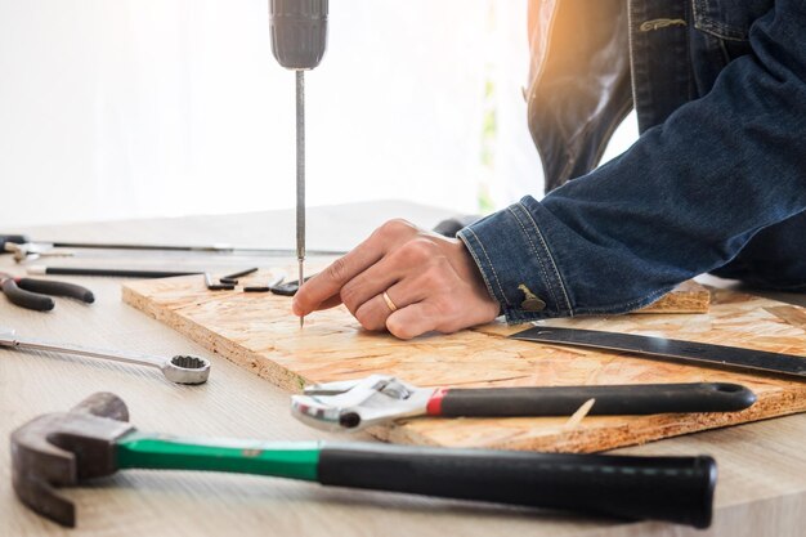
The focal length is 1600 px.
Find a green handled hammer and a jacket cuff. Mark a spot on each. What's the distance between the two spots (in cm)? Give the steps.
Green handled hammer: pixel (357, 465), depth ≈ 71.4 cm
Jacket cuff: pixel (518, 263), depth ≈ 100.1 cm
Difference in the image plane ≈ 13.0 cm
Depth difference = 100.1 - 71.4 = 28.7 cm
Distance = sqrt(difference in the image plane^2 + depth difference^2) = sqrt(13.0^2 + 28.7^2) = 31.5 cm
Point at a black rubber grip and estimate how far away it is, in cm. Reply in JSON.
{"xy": [534, 478], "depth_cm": 70.0}
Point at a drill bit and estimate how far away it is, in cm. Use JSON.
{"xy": [301, 175], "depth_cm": 100.1}
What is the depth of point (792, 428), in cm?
83.4
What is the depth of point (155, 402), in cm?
85.1
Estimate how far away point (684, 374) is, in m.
0.880
